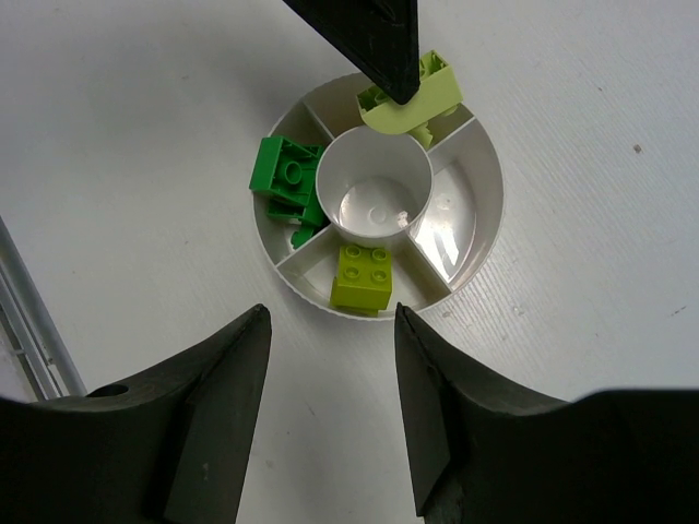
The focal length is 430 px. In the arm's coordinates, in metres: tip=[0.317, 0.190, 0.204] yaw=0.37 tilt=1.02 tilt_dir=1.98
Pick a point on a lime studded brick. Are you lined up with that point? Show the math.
Lime studded brick: at (363, 284)
Going straight down, the gripper lands at: (351, 319)
Offset right in the picture ≈ 0.007 m
Offset up in the picture ≈ 0.020 m
Picture right, in the arm's axes = (cos(yaw), sin(yaw)) = (cos(0.37), sin(0.37)) = (0.932, 0.362)
Picture up, in the arm's axes = (-sin(yaw), cos(yaw)) = (-0.362, 0.932)
Move = offset right × picture right + offset up × picture up = 0.007 × (0.932, 0.362) + 0.020 × (-0.362, 0.932) = (-0.001, 0.021) m
Goal = tip + move = (0.317, 0.190) + (-0.001, 0.021) = (0.316, 0.211) m
Length of the move = √((-0.001)² + 0.021²) = 0.021 m
Lined up (within 0.02 m)? 0.021 ≥ 0.02, so no
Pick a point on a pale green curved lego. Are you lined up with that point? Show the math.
Pale green curved lego: at (438, 97)
Going straight down, the gripper lands at: (351, 319)
Offset right in the picture ≈ 0.045 m
Offset up in the picture ≈ 0.108 m
Picture right, in the arm's axes = (cos(yaw), sin(yaw)) = (cos(0.37), sin(0.37)) = (0.932, 0.362)
Picture up, in the arm's axes = (-sin(yaw), cos(yaw)) = (-0.362, 0.932)
Move = offset right × picture right + offset up × picture up = 0.045 × (0.932, 0.362) + 0.108 × (-0.362, 0.932) = (0.003, 0.117) m
Goal = tip + move = (0.317, 0.190) + (0.003, 0.117) = (0.320, 0.307) m
Length of the move = √(0.003² + 0.117²) = 0.117 m
Lined up (within 0.02 m)? 0.117 ≥ 0.02, so no
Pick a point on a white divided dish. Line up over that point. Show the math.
White divided dish: at (448, 237)
Going straight down, the gripper lands at: (351, 319)
Offset right in the picture ≈ 0.065 m
Offset up in the picture ≈ 0.060 m
Picture right, in the arm's axes = (cos(yaw), sin(yaw)) = (cos(0.37), sin(0.37)) = (0.932, 0.362)
Picture up, in the arm's axes = (-sin(yaw), cos(yaw)) = (-0.362, 0.932)
Move = offset right × picture right + offset up × picture up = 0.065 × (0.932, 0.362) + 0.060 × (-0.362, 0.932) = (0.039, 0.079) m
Goal = tip + move = (0.317, 0.190) + (0.039, 0.079) = (0.356, 0.269) m
Length of the move = √(0.039² + 0.079²) = 0.088 m
Lined up before moving (within 0.02 m)? 0.088 ≥ 0.02, so no
